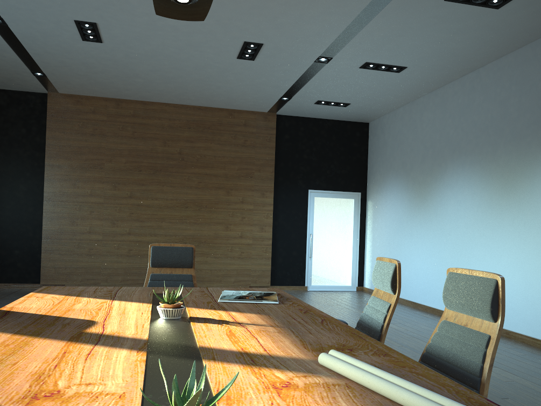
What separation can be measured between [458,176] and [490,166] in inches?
28.3

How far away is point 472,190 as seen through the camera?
6.96m

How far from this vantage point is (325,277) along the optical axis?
1027cm

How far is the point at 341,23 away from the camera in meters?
5.70

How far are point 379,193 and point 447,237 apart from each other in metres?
2.59

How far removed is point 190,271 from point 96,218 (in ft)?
18.6

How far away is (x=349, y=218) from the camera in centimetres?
1045

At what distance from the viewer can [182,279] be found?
13.4 feet

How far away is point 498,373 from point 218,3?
186 inches

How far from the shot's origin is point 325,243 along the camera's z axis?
10293mm

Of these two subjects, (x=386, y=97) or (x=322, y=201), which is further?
(x=322, y=201)

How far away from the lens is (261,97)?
8938 millimetres

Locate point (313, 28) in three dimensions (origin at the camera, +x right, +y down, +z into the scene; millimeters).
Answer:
(511, -2096, 5845)

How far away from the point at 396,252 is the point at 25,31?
6.98m

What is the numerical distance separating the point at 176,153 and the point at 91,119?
1701 mm

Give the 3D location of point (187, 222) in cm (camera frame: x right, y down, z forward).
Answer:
(-166, 38, 954)

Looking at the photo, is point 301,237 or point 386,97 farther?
point 301,237

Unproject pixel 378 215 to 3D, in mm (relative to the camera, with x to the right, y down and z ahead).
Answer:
(2246, 265, 9901)

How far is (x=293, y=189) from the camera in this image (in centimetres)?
1016

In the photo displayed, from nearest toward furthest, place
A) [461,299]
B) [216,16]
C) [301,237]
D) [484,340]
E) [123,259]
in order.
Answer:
[484,340], [461,299], [216,16], [123,259], [301,237]

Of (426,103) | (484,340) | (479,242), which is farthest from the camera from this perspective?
(426,103)

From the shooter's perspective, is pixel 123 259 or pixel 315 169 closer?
pixel 123 259

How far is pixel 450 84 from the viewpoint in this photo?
7688 mm
